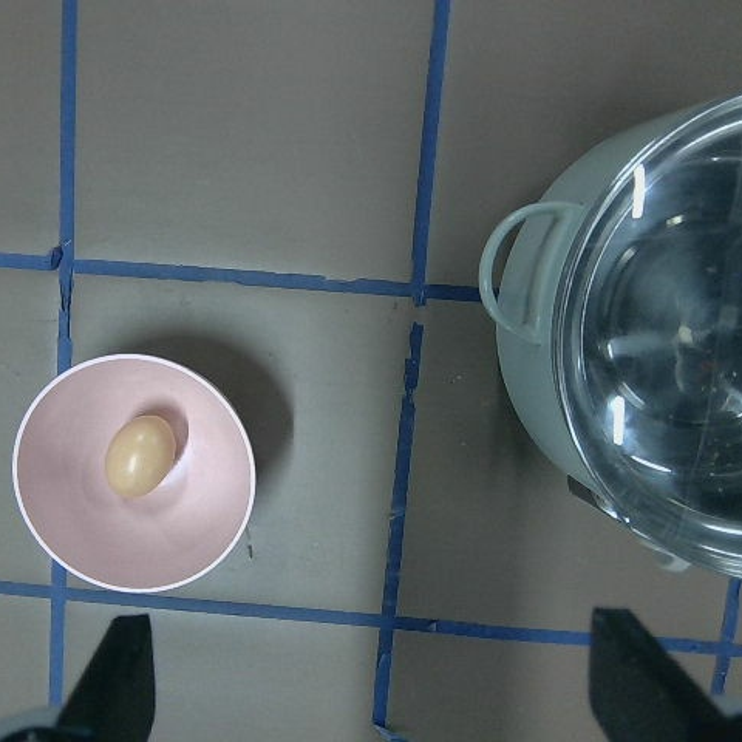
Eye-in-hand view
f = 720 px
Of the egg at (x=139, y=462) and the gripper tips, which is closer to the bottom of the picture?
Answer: the gripper tips
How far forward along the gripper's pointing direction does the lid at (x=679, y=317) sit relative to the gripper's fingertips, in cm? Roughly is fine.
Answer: 29
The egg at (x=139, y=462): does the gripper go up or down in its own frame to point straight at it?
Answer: down
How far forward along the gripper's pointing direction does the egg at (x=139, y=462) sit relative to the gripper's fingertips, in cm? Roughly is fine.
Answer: 31
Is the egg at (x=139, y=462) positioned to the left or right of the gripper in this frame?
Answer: left
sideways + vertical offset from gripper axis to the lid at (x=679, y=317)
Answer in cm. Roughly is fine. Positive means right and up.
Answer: [21, 6]
